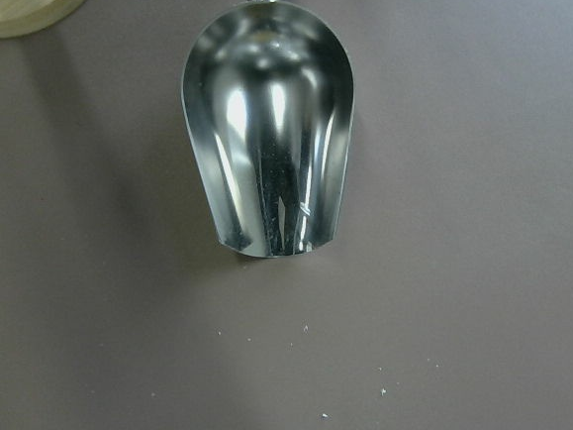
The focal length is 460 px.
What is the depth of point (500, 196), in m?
0.30
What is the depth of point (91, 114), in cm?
29.0
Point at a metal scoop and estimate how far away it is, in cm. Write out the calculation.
Pixel: (269, 85)
Opposite edges: (183, 105), (351, 105)
Apparent size = 351 - 183 = 168 px
Actual size ≈ 9.4 cm
Depth = focal length · actual size / apparent size = 460 · 9.4 / 168 = 25.7 cm
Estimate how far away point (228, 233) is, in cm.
26.4
